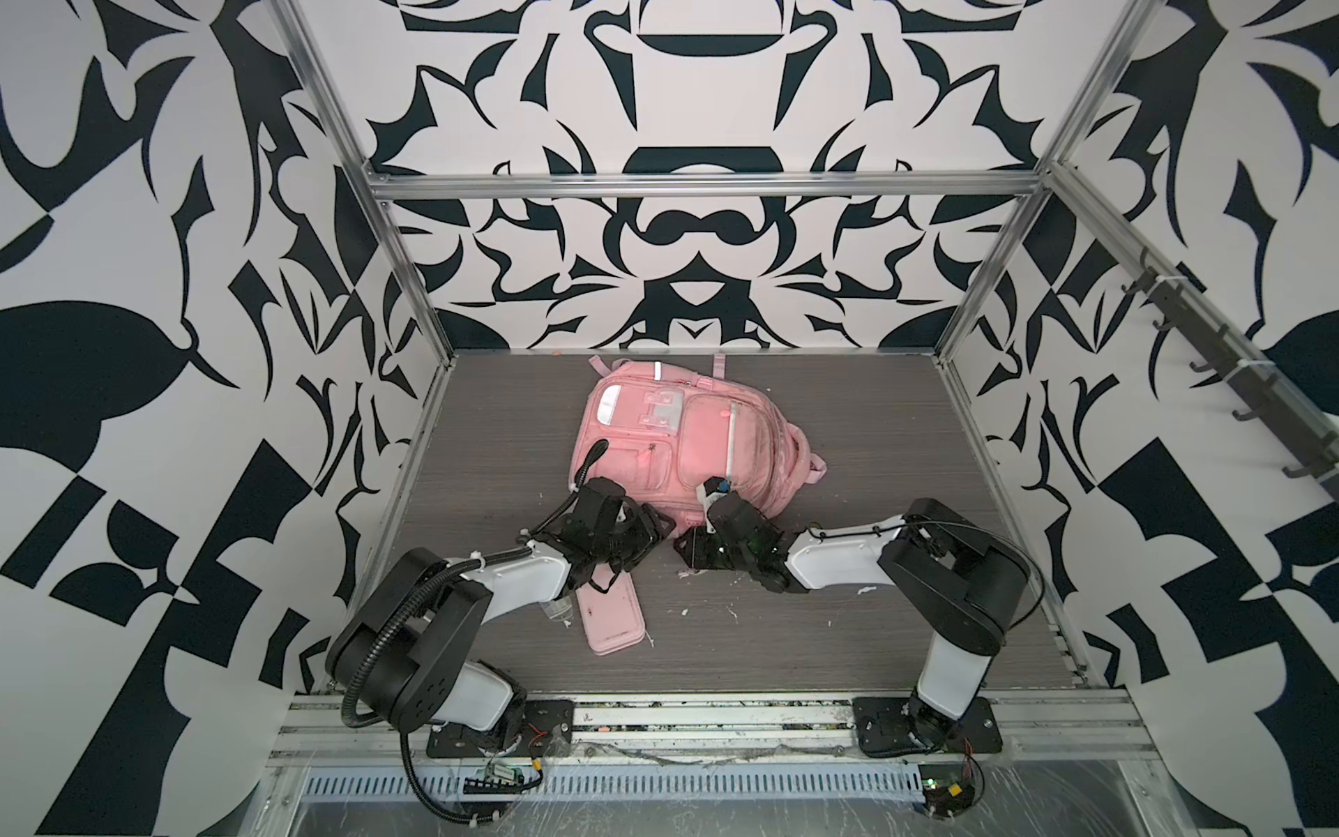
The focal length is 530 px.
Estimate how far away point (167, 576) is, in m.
0.585
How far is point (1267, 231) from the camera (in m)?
0.605
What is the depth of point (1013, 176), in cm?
96.0
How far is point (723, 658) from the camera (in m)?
0.824
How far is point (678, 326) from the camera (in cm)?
123.8
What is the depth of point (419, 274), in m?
1.119
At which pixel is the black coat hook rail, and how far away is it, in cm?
(1264, 397), 56.0 cm
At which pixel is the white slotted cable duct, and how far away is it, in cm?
(816, 782), 71.8 cm
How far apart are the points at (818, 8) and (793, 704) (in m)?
1.022
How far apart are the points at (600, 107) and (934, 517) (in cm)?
79.0
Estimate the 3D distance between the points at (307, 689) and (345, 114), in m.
0.920
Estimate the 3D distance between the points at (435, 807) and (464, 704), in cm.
25.1
